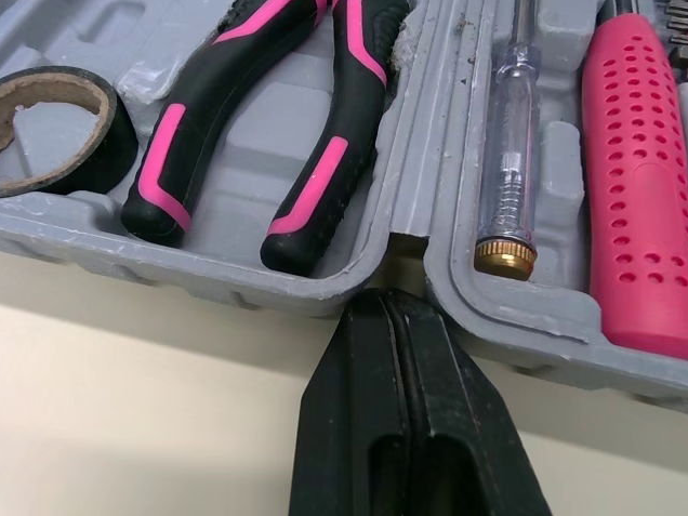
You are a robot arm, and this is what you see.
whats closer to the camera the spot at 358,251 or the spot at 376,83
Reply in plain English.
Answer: In this photo, of the spot at 358,251 and the spot at 376,83, the one closer to the camera is the spot at 358,251.
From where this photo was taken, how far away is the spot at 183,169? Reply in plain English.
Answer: Along the camera's viewing axis, the spot at 183,169 is 9.8 cm out.
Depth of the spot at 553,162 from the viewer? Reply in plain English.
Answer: From the viewpoint of this photo, the spot at 553,162 is 10.4 cm away.
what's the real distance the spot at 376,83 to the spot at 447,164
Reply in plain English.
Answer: A string stretched from the spot at 376,83 to the spot at 447,164 would measure 3.1 cm.
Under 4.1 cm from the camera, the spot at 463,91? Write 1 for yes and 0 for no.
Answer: 0
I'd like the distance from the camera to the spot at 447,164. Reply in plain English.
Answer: Looking through the camera, the spot at 447,164 is about 9.0 cm away.
